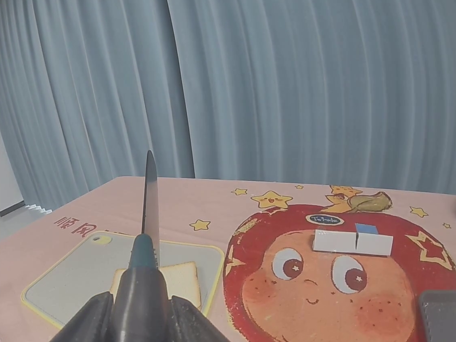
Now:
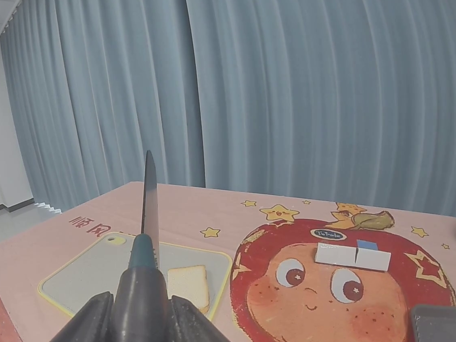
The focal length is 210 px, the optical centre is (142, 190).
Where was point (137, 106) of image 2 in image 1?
[121, 100]
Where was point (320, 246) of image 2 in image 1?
[317, 233]
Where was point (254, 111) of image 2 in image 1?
[240, 98]
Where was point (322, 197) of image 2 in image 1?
[314, 181]
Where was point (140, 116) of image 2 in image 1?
[125, 110]
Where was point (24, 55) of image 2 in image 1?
[4, 56]
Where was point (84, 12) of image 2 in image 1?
[63, 8]
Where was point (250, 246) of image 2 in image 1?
[242, 237]
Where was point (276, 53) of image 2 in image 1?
[259, 38]
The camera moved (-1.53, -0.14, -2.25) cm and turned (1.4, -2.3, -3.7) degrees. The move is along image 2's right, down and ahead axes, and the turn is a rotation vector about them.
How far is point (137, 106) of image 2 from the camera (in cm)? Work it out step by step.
Same point in image 1: (121, 100)
Lens distortion: too large to triangulate
Depth: about 130.0 cm
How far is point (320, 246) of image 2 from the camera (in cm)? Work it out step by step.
Same point in image 1: (317, 233)
Lens distortion: too large to triangulate
Depth: about 24.4 cm
